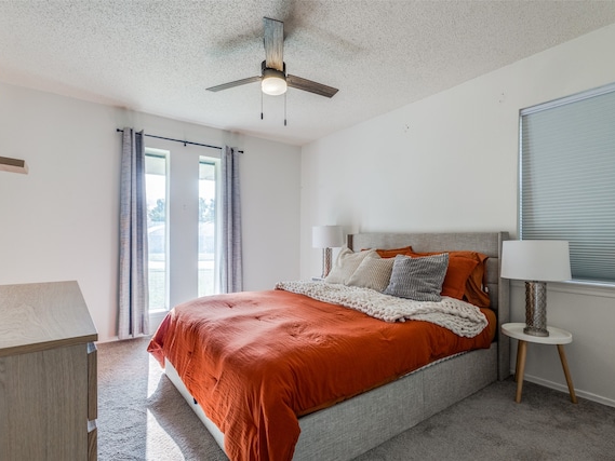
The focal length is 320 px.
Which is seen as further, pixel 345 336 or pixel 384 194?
pixel 384 194

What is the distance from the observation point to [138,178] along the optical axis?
3.74m

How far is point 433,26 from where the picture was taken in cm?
228

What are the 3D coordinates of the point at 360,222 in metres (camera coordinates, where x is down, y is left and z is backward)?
(-0.10, -0.71, -4.24)

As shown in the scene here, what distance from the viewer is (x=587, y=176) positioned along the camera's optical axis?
2.45m

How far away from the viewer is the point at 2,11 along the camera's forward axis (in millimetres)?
2074

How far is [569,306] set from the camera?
8.12ft

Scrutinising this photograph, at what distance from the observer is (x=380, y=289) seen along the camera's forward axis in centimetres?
285

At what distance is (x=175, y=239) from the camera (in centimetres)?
407

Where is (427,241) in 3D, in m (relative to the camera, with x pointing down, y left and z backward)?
(0.11, -1.24, -3.30)

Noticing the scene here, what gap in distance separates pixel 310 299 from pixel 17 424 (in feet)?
7.01

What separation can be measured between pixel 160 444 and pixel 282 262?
338 centimetres

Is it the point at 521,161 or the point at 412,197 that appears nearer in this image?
the point at 521,161

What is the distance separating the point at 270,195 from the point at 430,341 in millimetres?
3452

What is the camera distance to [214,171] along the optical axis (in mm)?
4537

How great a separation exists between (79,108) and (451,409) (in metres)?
4.53

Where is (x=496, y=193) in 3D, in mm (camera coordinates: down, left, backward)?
(-331, -1707, -2891)

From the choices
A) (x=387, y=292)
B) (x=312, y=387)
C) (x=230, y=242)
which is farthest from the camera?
(x=230, y=242)

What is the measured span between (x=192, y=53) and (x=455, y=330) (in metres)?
2.94

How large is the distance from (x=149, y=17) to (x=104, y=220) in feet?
7.70

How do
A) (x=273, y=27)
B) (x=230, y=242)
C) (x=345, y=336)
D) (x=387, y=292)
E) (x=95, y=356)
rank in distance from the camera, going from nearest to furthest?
(x=95, y=356) < (x=345, y=336) < (x=273, y=27) < (x=387, y=292) < (x=230, y=242)

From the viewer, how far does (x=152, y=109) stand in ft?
12.4

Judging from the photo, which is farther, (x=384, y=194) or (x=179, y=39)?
(x=384, y=194)
